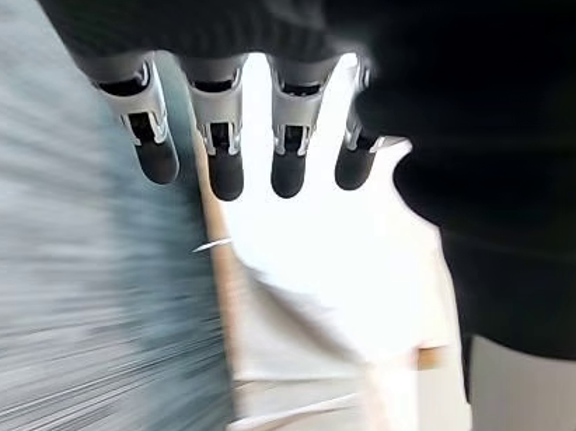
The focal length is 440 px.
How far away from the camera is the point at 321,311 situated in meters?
0.837

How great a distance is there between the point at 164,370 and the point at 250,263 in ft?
1.426

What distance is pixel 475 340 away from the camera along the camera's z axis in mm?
95

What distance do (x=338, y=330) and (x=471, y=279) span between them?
2.582 ft

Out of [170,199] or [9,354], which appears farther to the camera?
[170,199]

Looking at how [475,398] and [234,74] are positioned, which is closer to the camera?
[475,398]

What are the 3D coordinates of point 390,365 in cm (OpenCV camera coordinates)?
(23.0, 33.7, 94.6)

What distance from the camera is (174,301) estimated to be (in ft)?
3.932

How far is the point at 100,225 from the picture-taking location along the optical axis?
3.258 ft

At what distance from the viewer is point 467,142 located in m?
0.071

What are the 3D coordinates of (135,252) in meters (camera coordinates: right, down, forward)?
(-0.380, 0.094, 1.089)

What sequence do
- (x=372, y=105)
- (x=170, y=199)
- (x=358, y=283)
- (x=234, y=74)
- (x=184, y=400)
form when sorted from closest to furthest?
(x=372, y=105), (x=234, y=74), (x=358, y=283), (x=184, y=400), (x=170, y=199)

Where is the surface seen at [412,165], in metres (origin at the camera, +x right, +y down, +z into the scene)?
(0.023, -0.009, 0.085)

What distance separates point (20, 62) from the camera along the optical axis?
896 mm

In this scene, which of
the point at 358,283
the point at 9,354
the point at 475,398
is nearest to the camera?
the point at 475,398

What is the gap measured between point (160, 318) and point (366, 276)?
54.7 cm

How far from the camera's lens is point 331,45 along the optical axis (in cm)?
8.8

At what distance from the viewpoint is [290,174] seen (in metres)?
0.193

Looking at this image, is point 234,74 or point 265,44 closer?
point 265,44

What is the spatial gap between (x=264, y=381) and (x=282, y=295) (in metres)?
0.200

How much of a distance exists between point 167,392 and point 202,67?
3.559ft

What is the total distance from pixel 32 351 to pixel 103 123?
588mm

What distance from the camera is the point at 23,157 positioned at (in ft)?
2.754
